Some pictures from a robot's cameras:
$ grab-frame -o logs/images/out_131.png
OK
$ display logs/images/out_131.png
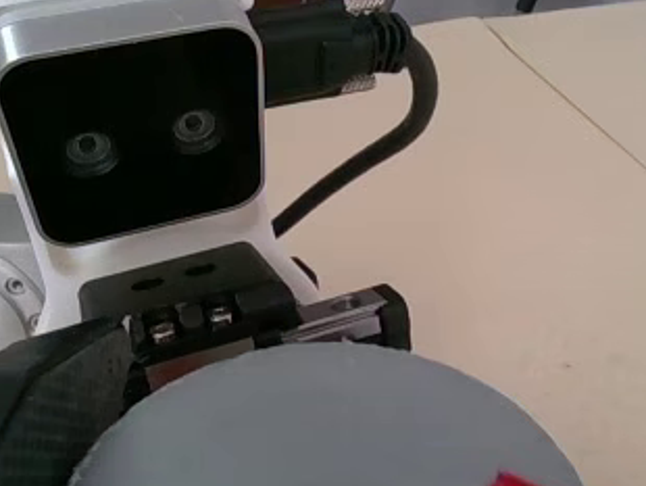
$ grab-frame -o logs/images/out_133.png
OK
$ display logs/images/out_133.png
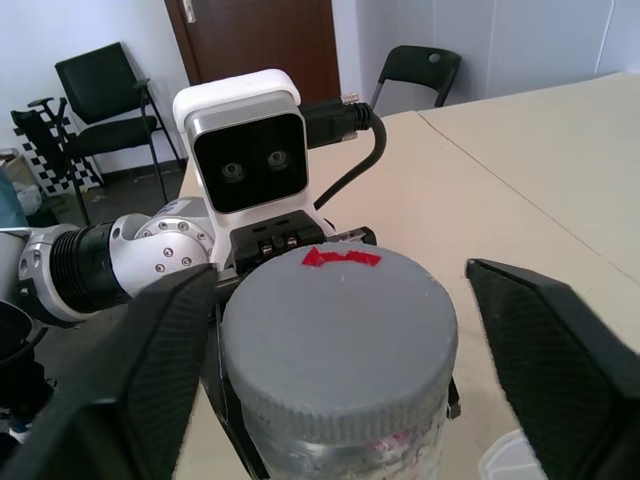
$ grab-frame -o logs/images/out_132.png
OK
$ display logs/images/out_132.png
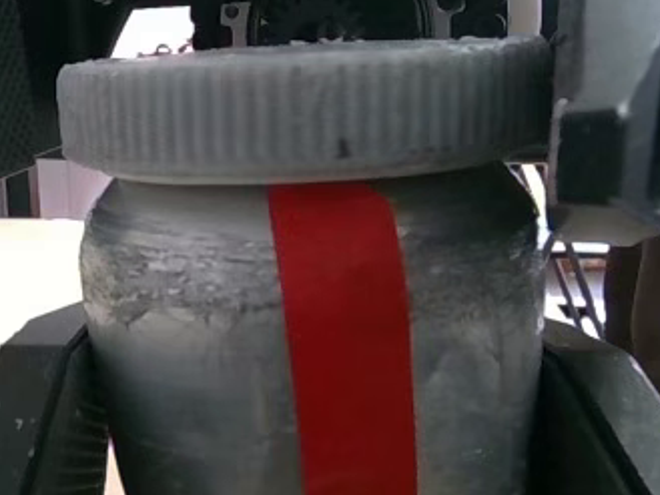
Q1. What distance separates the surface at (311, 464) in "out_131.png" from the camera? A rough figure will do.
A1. About 3 inches

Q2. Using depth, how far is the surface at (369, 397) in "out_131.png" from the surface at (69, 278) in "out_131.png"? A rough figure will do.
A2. About 4 inches

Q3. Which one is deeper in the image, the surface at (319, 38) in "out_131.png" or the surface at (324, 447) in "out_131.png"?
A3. The surface at (319, 38) in "out_131.png"

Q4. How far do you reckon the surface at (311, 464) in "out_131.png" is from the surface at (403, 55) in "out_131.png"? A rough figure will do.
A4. About 4 inches

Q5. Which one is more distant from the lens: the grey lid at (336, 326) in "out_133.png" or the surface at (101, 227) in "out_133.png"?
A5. The surface at (101, 227) in "out_133.png"

